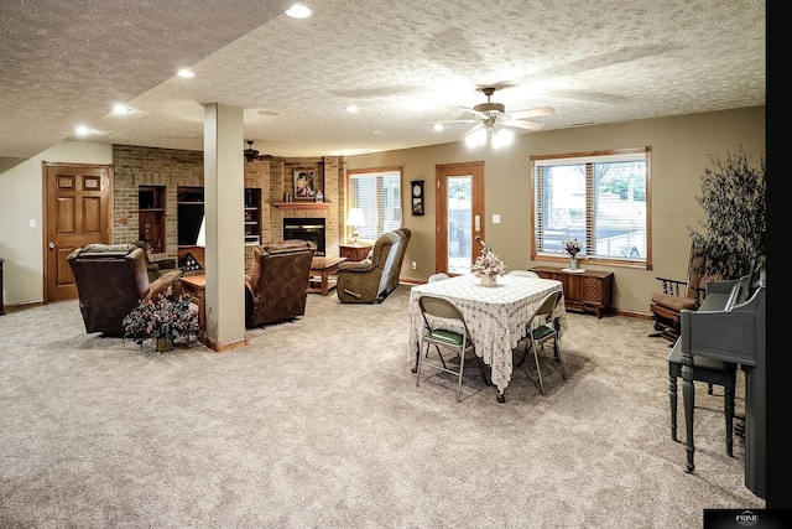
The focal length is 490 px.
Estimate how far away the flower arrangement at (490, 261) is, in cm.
437.9
